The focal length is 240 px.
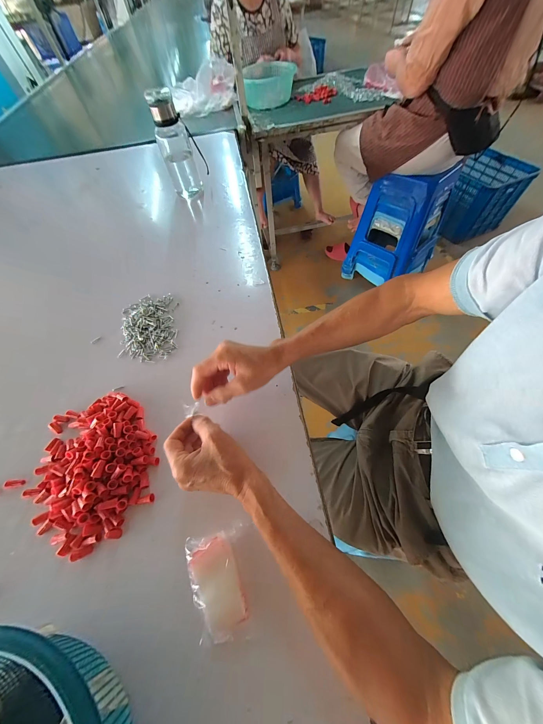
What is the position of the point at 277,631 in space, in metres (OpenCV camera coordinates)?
(0.007, 0.299, 0.262)

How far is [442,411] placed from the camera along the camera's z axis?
328 mm

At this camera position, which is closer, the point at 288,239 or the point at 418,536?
the point at 418,536

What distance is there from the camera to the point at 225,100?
3.879ft

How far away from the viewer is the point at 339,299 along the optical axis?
1.511 m

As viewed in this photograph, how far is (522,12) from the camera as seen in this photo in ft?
2.275

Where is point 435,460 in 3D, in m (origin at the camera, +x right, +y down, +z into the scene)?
(0.221, 0.133, 0.319)

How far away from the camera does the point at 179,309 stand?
0.517 meters

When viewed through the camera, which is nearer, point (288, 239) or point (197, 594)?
point (197, 594)

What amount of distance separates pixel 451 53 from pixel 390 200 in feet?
1.413

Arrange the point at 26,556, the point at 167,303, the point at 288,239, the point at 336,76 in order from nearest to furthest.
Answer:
the point at 26,556
the point at 167,303
the point at 336,76
the point at 288,239

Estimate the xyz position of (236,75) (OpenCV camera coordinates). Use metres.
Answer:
(-0.144, -1.173, 0.966)

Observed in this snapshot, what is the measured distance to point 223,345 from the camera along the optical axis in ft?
1.074

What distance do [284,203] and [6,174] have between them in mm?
1692

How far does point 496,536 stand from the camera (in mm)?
228

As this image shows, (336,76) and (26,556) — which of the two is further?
(336,76)

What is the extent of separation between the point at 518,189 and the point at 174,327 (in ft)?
7.790

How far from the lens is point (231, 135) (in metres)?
1.035

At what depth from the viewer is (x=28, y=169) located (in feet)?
3.218

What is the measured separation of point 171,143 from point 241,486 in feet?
3.027

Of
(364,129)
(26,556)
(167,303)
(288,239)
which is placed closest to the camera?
(26,556)

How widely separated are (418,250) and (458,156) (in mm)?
393

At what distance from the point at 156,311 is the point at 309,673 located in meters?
0.584
